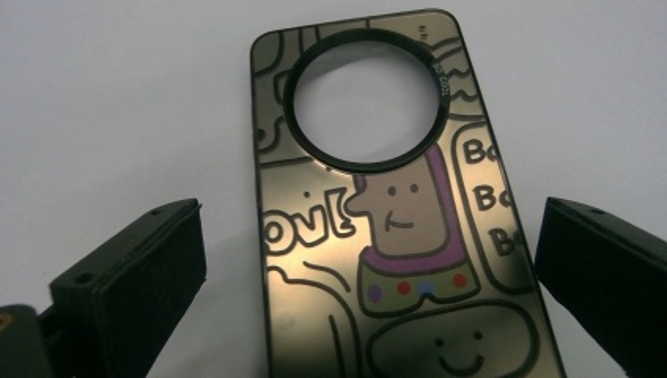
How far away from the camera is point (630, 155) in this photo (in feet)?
0.382

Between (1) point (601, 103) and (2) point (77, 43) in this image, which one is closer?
(1) point (601, 103)

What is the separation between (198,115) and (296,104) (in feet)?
0.124

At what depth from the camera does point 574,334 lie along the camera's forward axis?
0.329 feet

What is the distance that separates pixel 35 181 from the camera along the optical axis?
0.412ft

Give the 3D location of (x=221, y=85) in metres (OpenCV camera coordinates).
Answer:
(-0.044, -0.041, 0.134)

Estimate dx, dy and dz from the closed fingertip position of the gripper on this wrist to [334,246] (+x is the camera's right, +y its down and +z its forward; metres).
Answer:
(-0.009, 0.010, -0.007)

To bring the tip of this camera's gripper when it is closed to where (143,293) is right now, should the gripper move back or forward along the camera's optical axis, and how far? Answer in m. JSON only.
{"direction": "back", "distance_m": 0.050}

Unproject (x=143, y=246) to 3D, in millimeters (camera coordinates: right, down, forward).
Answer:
(-37, 11, 66)

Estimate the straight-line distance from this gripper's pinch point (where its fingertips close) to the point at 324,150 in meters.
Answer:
0.027

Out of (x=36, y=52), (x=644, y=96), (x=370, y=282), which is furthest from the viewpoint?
(x=36, y=52)

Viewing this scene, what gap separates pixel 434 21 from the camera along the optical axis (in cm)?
13.0

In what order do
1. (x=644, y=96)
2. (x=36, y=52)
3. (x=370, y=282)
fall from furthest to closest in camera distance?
(x=36, y=52), (x=644, y=96), (x=370, y=282)

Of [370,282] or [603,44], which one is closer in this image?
[370,282]

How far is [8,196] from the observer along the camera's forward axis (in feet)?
0.408

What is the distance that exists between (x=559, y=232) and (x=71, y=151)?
162 mm

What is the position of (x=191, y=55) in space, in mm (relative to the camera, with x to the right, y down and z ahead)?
(-59, -55, 140)

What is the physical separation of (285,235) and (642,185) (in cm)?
12.0

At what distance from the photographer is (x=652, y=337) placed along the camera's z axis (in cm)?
6.0

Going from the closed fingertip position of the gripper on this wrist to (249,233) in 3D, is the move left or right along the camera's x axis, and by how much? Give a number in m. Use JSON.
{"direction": "left", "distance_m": 0.038}

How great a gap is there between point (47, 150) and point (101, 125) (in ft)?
0.071

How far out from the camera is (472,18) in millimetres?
138

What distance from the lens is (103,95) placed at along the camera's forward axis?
136 millimetres

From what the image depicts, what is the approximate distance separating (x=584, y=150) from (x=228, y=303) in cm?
13.1

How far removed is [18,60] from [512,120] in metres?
0.201

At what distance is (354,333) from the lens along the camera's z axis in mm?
98
